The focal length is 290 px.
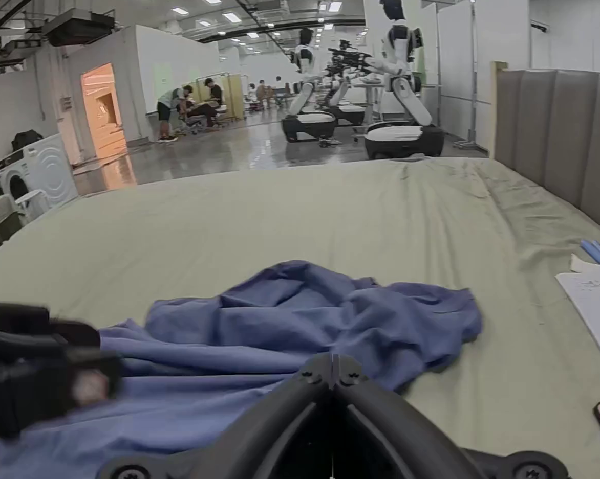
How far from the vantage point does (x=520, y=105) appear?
672 mm

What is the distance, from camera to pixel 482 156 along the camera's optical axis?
257.6cm

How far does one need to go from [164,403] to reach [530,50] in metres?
2.911

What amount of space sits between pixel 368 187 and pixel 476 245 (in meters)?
0.367

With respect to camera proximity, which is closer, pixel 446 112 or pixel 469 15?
pixel 469 15

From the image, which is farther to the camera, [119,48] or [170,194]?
[119,48]

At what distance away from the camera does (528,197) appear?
584 millimetres

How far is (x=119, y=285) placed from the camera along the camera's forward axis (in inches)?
18.44

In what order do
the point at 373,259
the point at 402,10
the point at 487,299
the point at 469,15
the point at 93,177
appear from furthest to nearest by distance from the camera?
the point at 93,177
the point at 469,15
the point at 402,10
the point at 373,259
the point at 487,299

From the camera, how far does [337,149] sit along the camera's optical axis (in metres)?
3.353

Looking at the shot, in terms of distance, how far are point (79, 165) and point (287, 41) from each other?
6.441 meters

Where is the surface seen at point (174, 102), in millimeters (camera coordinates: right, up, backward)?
(-2989, 3151, -5957)

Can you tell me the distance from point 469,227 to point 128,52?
820.1cm

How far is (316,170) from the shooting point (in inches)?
37.67

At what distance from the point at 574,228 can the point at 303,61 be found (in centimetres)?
372.6

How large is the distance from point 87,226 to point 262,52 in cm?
788.8

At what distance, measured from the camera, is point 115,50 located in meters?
5.419

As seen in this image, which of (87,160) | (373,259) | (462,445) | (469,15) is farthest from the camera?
(87,160)

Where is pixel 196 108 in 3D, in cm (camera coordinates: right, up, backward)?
(-249.9, 307.0, -623.3)

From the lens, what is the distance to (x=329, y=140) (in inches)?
140.97

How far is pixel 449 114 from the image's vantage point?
131.80 inches

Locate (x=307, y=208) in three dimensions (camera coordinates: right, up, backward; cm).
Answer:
(1.8, 7.1, -66.8)

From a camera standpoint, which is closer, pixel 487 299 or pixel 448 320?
pixel 448 320
